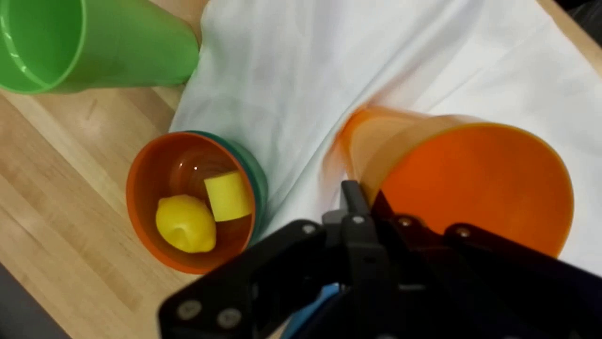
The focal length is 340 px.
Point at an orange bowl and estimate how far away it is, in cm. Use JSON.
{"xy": [186, 167], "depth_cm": 33.4}
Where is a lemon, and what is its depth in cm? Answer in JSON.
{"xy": [186, 224], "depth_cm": 29.2}
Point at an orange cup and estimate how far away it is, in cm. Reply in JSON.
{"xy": [475, 184], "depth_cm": 18.8}
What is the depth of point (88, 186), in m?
0.377
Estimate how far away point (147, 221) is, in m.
0.309
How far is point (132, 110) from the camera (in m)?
0.351
